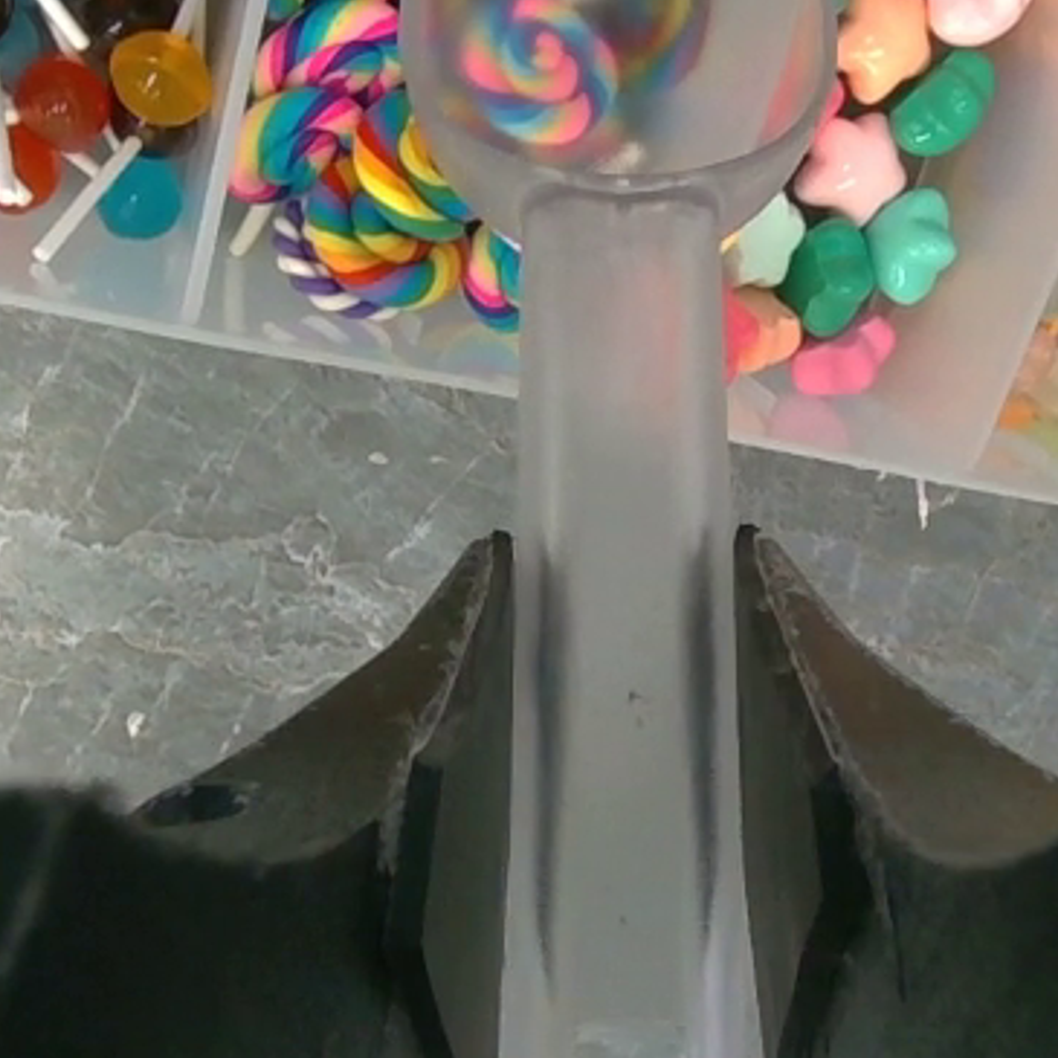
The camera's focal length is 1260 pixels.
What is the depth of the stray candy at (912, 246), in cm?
25.9
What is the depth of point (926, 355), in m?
0.26
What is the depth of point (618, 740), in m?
0.13
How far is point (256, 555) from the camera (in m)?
0.25
